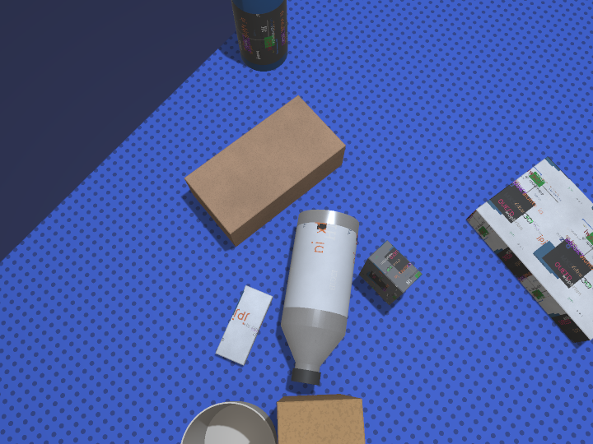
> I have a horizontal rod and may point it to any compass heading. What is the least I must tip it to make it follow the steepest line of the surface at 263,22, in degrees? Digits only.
90
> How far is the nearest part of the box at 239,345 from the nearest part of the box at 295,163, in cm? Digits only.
5
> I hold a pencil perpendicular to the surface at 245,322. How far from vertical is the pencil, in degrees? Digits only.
0
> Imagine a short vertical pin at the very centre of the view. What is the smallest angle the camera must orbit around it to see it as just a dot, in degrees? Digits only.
17
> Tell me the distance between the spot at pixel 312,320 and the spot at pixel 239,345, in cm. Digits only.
10
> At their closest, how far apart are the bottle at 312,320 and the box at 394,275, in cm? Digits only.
1
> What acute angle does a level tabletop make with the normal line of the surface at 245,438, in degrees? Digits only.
90
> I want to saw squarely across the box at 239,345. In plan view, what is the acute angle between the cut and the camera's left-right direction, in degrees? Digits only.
23
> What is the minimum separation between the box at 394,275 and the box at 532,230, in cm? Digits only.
11
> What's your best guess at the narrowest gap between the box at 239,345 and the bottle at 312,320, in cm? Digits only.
2
